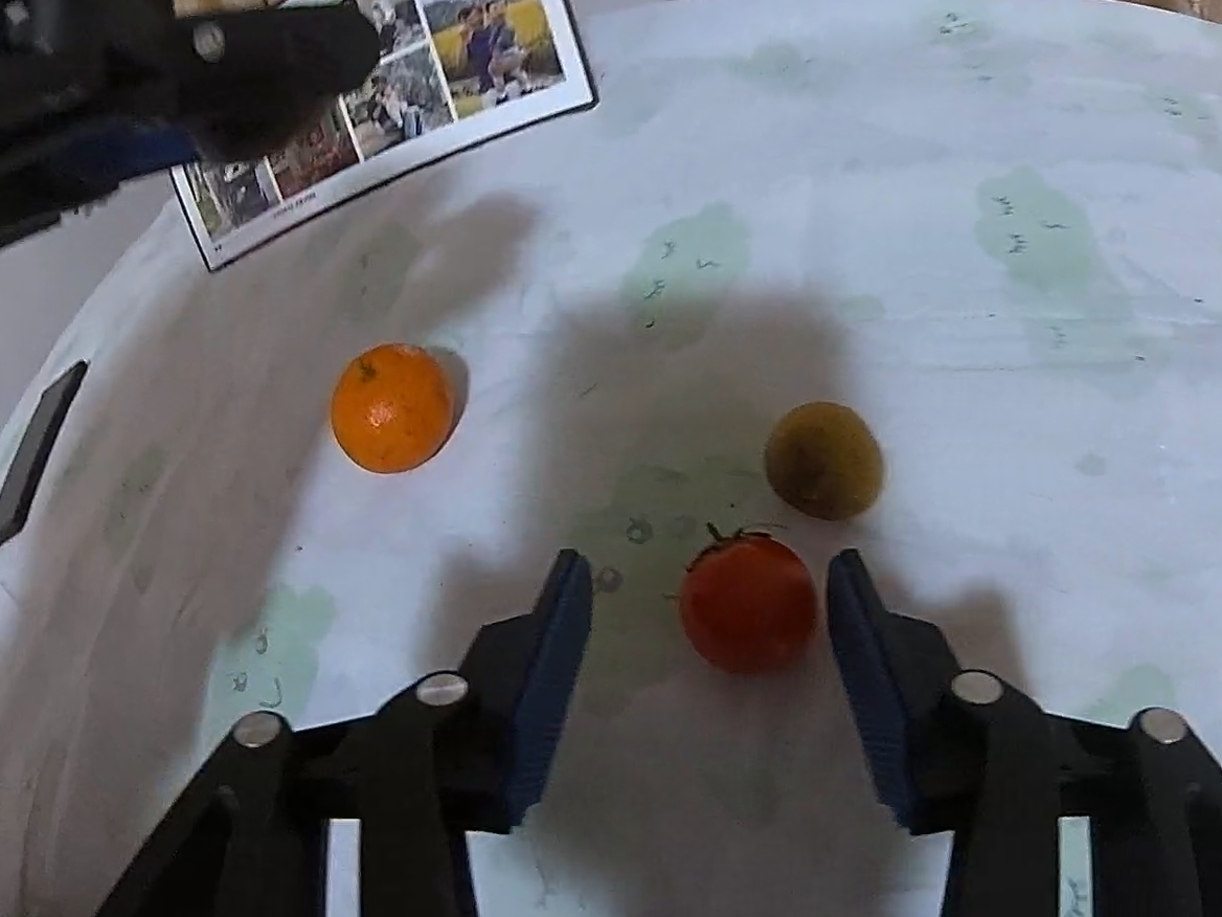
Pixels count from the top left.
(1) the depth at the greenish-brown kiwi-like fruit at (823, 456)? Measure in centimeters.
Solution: Around 13.4 centimeters.
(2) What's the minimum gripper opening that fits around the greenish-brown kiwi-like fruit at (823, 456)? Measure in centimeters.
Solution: Around 2.5 centimeters.
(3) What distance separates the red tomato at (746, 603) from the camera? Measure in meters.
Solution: Around 0.116 meters.
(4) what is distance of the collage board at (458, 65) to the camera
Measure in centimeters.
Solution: Around 31.4 centimeters.
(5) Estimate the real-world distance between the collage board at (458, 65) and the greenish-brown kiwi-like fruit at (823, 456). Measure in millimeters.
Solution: Around 321 millimeters.
